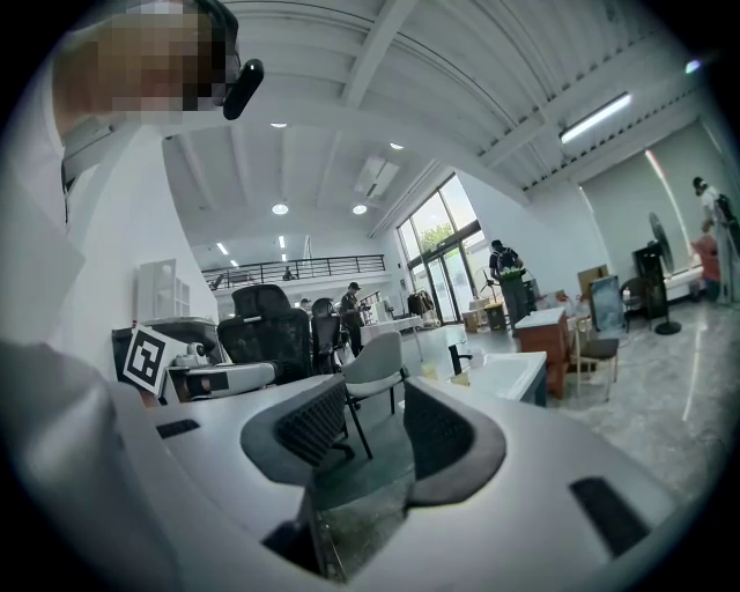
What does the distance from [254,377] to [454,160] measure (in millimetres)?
2412

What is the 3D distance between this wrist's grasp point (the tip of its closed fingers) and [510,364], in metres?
0.99

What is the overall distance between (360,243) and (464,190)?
4547 millimetres

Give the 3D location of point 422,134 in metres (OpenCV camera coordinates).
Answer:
(0.473, -1.468, 1.272)

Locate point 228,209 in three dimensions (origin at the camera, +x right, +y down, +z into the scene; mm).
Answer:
(-5423, -3110, 5165)

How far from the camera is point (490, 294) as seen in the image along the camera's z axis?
3.75 metres

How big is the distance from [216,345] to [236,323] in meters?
0.23

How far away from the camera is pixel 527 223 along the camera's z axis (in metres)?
2.74

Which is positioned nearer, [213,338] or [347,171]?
[213,338]

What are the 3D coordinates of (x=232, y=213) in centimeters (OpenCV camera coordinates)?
(-522.9, -296.8, 525.1)

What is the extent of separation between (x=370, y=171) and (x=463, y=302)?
15.590 ft

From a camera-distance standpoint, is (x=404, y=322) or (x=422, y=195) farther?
(x=422, y=195)

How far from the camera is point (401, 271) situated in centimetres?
667.5

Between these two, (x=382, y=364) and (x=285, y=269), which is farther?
(x=285, y=269)

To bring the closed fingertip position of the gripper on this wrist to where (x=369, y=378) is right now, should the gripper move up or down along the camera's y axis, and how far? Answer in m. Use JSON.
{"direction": "down", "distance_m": 0.441}

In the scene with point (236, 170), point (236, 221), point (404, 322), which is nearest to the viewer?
point (404, 322)

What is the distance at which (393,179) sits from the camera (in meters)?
5.59

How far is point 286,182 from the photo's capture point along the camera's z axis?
4.95 m

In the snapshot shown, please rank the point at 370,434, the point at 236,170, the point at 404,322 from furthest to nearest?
the point at 236,170 → the point at 404,322 → the point at 370,434

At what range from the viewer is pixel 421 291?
18.949 feet

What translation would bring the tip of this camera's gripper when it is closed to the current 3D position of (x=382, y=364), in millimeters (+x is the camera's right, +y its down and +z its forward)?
(66, 365, 854)

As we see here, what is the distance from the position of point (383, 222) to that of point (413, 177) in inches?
89.05

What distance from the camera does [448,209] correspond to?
471.7 centimetres

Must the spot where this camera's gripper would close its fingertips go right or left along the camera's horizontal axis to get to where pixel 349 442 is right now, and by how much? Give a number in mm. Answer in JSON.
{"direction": "left", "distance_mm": 152}

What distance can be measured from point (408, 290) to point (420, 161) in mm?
4328

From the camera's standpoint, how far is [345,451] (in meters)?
0.87

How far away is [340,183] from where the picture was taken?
5510 mm
